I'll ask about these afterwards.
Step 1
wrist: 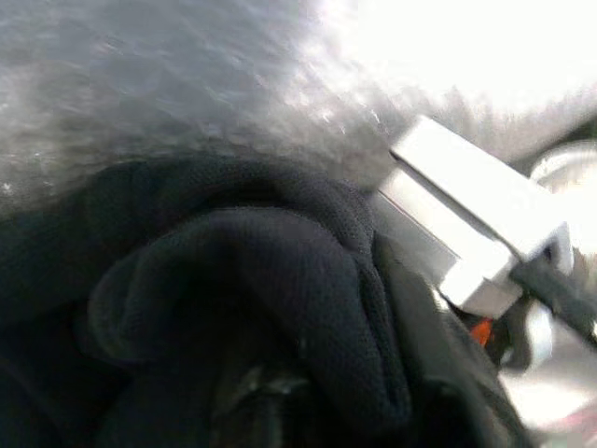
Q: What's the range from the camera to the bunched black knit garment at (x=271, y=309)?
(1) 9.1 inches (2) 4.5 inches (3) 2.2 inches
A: 3
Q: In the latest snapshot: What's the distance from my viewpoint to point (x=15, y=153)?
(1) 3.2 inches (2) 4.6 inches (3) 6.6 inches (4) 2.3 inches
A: 1
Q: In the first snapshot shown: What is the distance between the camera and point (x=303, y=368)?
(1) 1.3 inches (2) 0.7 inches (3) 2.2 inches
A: 3
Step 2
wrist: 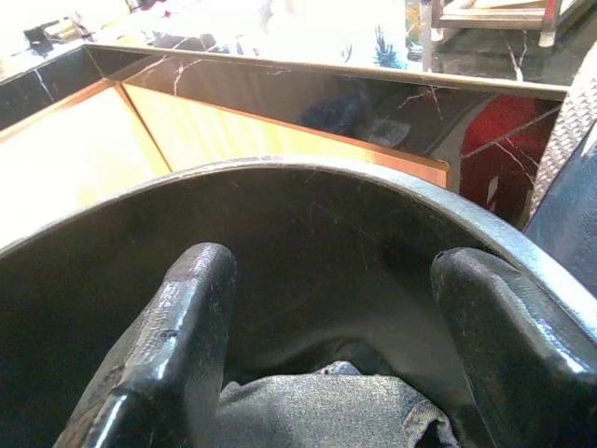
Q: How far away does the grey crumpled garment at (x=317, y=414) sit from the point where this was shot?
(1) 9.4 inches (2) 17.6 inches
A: 1
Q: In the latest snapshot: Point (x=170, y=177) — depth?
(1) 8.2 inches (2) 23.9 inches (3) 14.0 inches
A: 1
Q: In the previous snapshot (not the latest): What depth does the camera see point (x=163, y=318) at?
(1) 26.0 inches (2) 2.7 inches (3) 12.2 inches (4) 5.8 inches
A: 2
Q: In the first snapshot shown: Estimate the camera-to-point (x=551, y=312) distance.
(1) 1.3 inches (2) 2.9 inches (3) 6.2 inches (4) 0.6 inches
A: 2
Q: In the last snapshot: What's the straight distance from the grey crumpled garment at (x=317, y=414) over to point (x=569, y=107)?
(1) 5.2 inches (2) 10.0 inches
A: 2
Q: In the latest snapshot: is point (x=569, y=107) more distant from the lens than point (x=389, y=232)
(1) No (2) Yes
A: 2
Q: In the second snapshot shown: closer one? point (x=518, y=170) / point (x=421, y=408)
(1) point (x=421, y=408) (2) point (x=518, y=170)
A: 1
